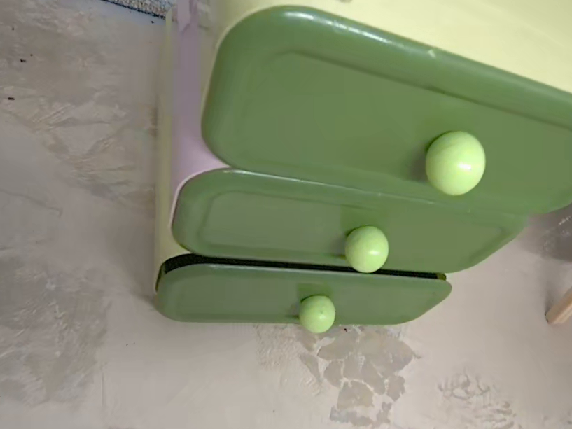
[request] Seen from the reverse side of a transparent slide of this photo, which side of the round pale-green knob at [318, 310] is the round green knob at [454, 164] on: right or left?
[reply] left
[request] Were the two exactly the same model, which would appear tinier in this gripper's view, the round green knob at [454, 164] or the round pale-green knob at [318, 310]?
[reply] the round pale-green knob
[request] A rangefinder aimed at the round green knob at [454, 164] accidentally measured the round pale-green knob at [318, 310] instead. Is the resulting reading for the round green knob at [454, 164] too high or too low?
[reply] too high
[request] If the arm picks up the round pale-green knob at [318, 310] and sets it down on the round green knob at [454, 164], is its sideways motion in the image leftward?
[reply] no
